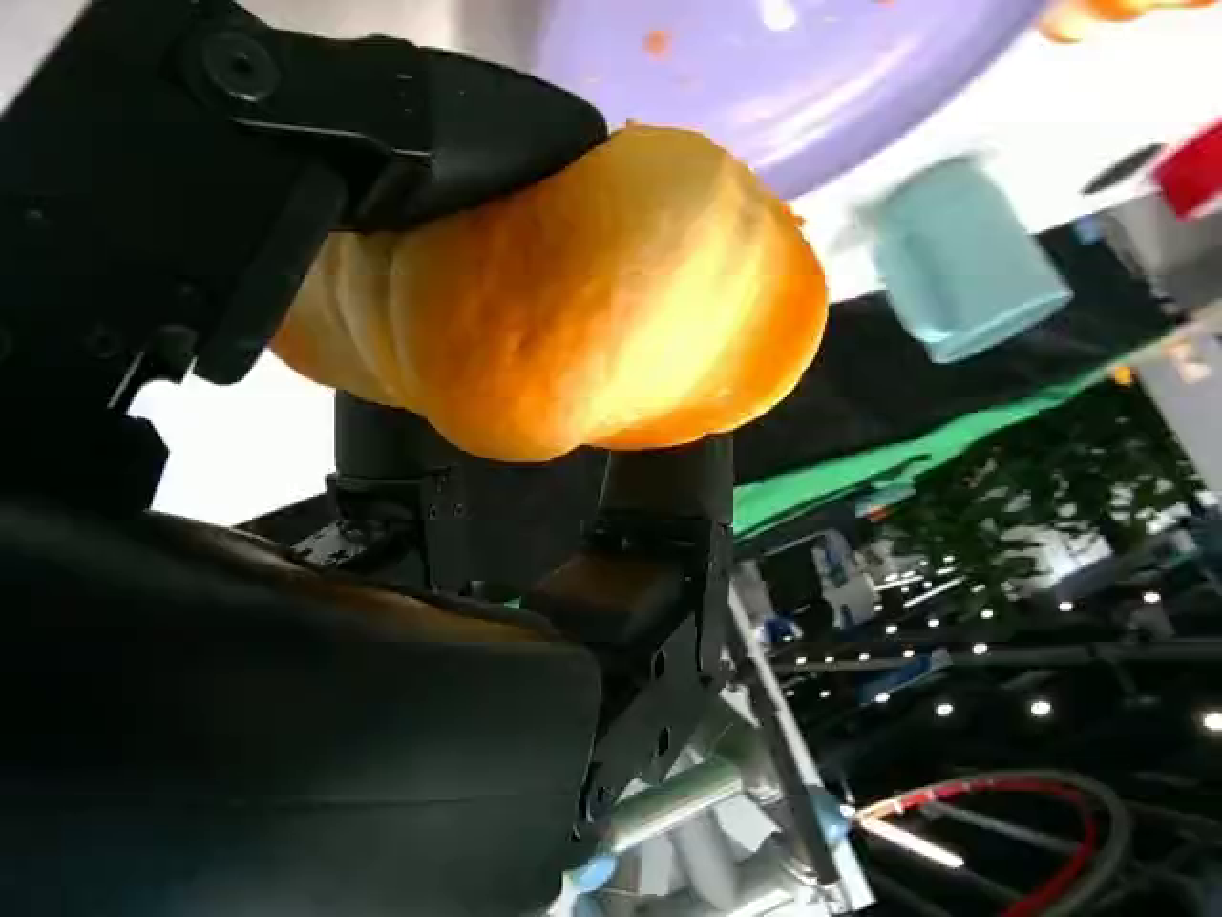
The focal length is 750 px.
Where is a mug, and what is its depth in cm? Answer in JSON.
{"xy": [965, 258], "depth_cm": 40.4}
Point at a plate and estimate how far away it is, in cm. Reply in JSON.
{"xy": [802, 58], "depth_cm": 26.4}
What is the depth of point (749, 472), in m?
0.842
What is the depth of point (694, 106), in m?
0.265
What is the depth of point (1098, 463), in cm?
330.9
